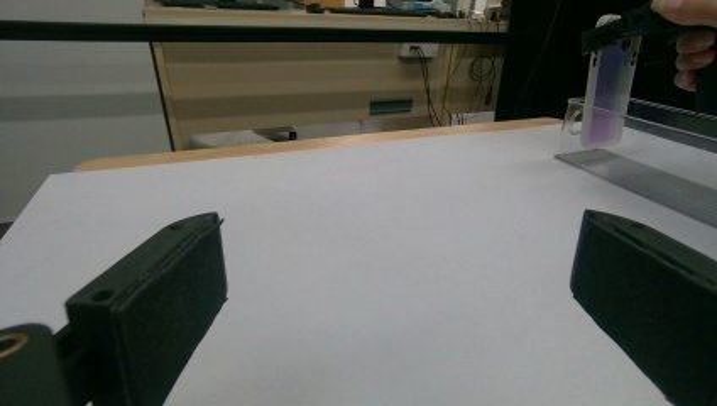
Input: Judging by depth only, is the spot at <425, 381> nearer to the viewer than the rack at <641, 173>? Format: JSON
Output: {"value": true}
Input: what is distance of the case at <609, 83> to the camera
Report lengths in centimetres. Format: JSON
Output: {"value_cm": 42.3}
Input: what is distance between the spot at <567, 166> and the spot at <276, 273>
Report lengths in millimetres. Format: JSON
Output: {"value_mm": 378}
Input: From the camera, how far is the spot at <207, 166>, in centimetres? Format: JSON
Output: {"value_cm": 40.1}
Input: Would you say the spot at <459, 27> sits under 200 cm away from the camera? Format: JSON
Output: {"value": true}
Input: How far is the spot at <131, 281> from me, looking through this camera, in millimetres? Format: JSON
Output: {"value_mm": 61}
